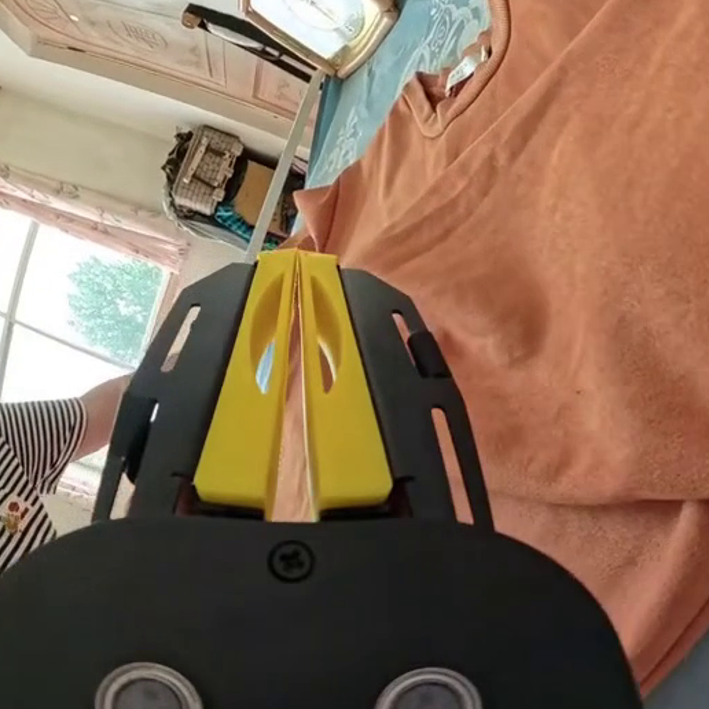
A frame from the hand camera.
1. Let me know the depth of the brown shirt at pixel 619,213.
a: 6.1 inches
b: 21.4 inches
c: 40.2 inches
d: 11.5 inches
a
2. Guess how far pixel 4,290 is from the lens.
a: 59.8 inches
b: 181.3 inches
c: 104.1 inches
c
3. How far away does pixel 441,285 sit from the point where this was shot?
a: 11.1 inches
b: 2.6 inches
c: 4.3 inches
d: 6.9 inches
a
4. Let me know the depth of pixel 377,425.
a: 3.0 inches
b: 1.4 inches
a
5. Verify: pixel 537,500 has smaller depth from the camera than pixel 117,65.
a: Yes
b: No
a
6. Checking: how far is pixel 406,132 from my camera right now?
a: 7.4 inches
b: 16.2 inches
b
